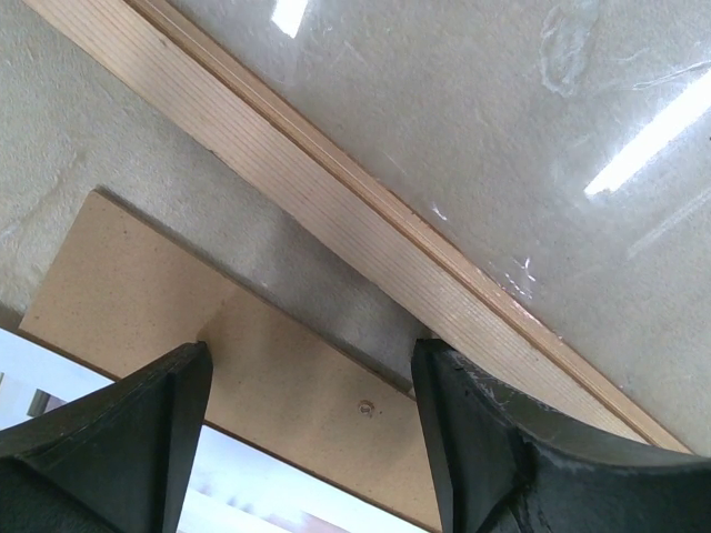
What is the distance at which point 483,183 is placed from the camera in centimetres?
13.5

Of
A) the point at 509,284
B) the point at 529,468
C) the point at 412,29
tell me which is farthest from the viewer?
the point at 509,284

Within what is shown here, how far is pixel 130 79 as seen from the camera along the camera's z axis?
110mm

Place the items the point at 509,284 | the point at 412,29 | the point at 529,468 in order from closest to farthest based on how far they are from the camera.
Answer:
the point at 529,468 → the point at 412,29 → the point at 509,284

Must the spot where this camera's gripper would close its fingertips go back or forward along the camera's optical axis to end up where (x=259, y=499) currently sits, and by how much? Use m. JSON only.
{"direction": "forward", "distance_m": 0.019}

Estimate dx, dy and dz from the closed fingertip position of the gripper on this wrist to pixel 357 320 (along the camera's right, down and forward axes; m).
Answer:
(0.013, -0.010, 0.001)

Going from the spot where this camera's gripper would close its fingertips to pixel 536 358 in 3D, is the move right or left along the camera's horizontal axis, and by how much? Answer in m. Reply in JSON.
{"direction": "right", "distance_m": 0.065}

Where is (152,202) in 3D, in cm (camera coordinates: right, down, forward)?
(-5.9, -1.9, 13.7)

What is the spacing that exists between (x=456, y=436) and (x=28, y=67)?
0.485 feet

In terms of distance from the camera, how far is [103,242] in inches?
5.51

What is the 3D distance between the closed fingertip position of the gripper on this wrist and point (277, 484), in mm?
54

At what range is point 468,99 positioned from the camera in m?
0.127

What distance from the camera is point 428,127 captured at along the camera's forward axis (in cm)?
13.0

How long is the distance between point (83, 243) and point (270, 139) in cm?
6.8

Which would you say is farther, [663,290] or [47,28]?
[663,290]

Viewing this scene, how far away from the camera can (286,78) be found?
0.414ft

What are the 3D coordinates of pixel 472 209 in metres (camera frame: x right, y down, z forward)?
(0.033, -0.016, 0.137)

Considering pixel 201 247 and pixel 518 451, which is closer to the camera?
pixel 518 451

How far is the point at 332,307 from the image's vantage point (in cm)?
14.7

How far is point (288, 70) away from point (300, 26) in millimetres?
11

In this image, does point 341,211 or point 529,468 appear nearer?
point 529,468

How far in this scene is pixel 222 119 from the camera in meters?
0.117

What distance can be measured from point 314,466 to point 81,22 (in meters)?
0.146

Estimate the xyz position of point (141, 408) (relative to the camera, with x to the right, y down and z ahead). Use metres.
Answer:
(-0.044, 0.029, 0.095)

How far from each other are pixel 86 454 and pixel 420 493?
0.124 meters

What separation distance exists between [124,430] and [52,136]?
0.300 feet

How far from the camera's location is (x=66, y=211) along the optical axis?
0.455ft
